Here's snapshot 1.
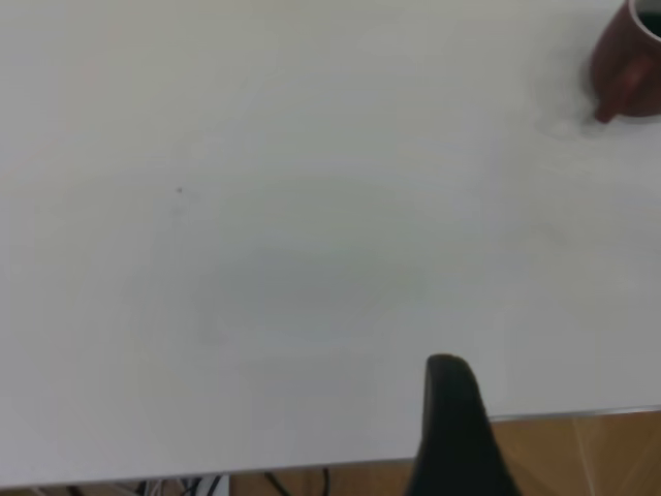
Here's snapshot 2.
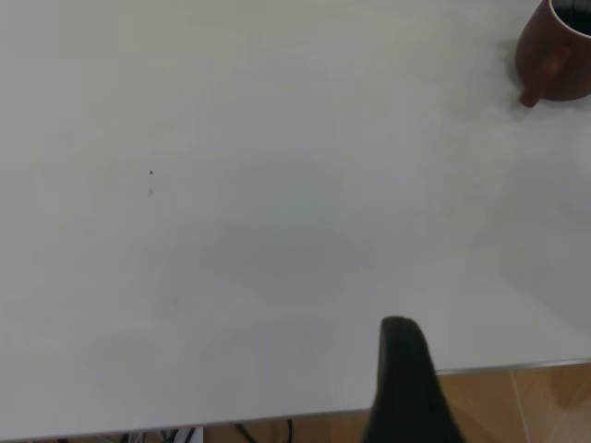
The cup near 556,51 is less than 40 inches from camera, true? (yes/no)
yes

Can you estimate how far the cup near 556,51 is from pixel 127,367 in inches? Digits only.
18.2

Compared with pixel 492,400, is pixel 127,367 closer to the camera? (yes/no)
yes

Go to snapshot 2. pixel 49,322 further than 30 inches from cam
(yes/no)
no

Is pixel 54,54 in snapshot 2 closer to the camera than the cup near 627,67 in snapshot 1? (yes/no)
no

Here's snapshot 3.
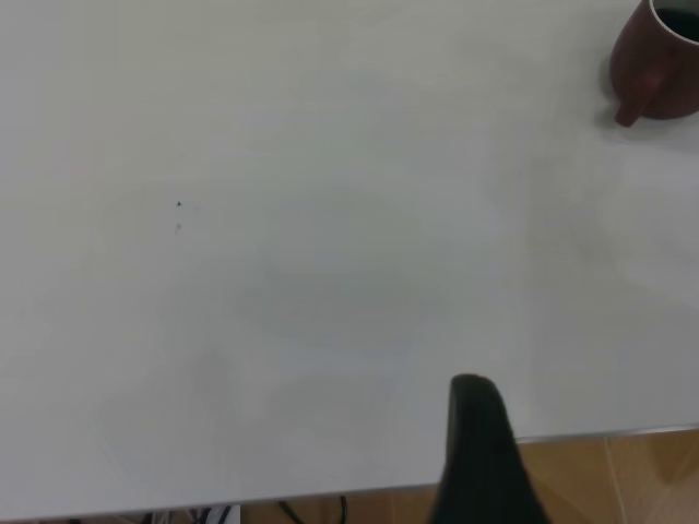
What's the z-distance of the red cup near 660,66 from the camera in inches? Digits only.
20.1

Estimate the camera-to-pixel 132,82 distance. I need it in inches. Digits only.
23.5

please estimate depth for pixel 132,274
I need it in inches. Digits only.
20.4

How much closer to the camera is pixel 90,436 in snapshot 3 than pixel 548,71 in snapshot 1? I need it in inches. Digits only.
5.2

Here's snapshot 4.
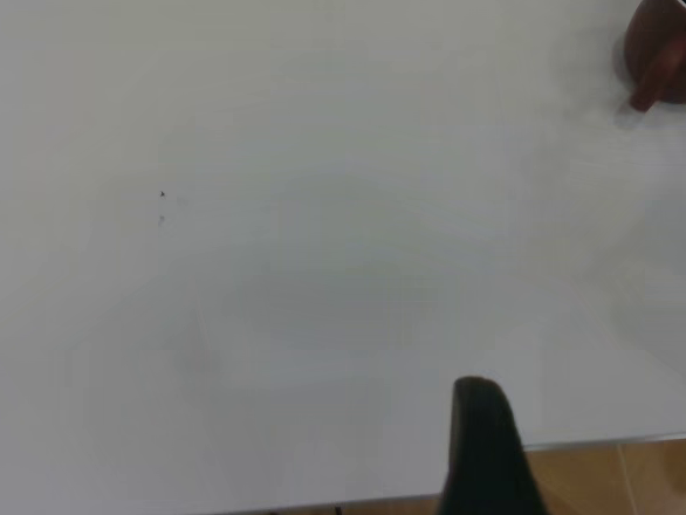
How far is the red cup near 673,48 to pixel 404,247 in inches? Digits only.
9.2

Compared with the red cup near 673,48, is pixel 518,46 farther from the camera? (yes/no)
yes

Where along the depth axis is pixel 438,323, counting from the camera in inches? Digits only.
19.6

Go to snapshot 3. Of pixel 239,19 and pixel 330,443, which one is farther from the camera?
pixel 239,19

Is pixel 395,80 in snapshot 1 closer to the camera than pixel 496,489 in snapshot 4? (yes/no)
no

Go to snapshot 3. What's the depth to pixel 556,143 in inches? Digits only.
22.3

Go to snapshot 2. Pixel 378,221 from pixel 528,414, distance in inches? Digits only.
42.4

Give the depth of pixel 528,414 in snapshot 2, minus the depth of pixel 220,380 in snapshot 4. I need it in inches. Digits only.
35.1

